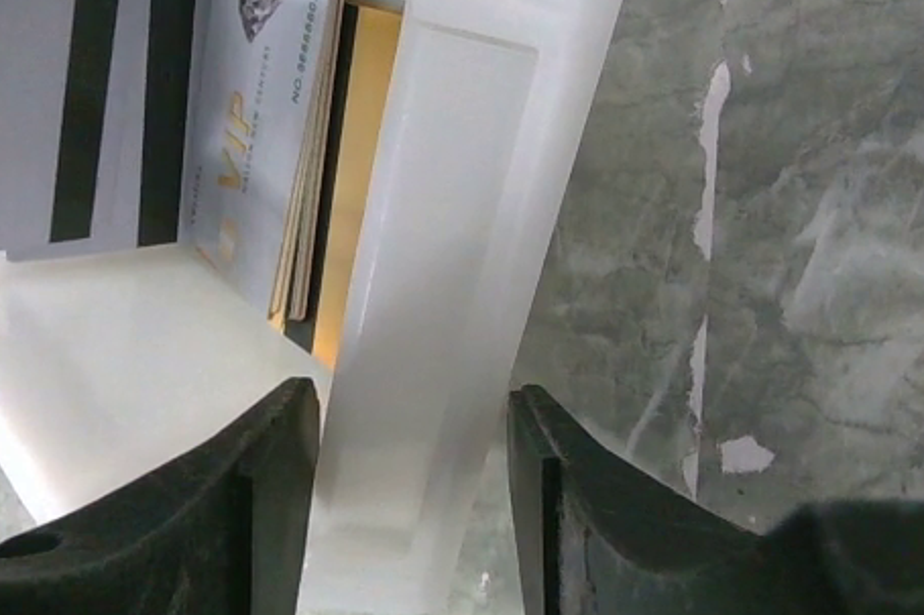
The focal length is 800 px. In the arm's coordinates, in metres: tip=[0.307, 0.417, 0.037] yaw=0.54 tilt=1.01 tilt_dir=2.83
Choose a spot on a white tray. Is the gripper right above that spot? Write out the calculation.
White tray: at (471, 125)
Spot straight below the gripper: (428, 392)
Gap right in the image: about 0.020 m
Gap up in the image: about 0.049 m
Image right, in the arm's axes = (cos(yaw), sin(yaw)) = (cos(0.54), sin(0.54)) = (0.858, 0.514)
Image up, in the arm's axes = (-sin(yaw), cos(yaw)) = (-0.514, 0.858)
Move = gap right * image right + gap up * image up = 0.020 * (0.858, 0.514) + 0.049 * (-0.514, 0.858) = (-0.008, 0.052) m
New position = tip + move = (0.307, 0.417) + (-0.008, 0.052) = (0.299, 0.469) m
Distance to move = sqrt((-0.008)^2 + 0.052^2) = 0.053 m
Lined up (within 0.02 m)? 0.053 >= 0.02, so no
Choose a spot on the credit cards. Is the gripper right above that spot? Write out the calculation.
Credit cards: at (84, 84)
Spot straight below the gripper: (428, 392)
Gap right in the image: about -0.099 m
Gap up in the image: about 0.060 m
Image right, in the arm's axes = (cos(yaw), sin(yaw)) = (cos(0.54), sin(0.54)) = (0.858, 0.514)
Image up, in the arm's axes = (-sin(yaw), cos(yaw)) = (-0.514, 0.858)
Move = gap right * image right + gap up * image up = -0.099 * (0.858, 0.514) + 0.060 * (-0.514, 0.858) = (-0.116, 0.001) m
New position = tip + move = (0.307, 0.417) + (-0.116, 0.001) = (0.191, 0.418) m
Distance to move = sqrt((-0.116)^2 + 0.001^2) = 0.116 m
Lined up (within 0.02 m)? 0.116 >= 0.02, so no
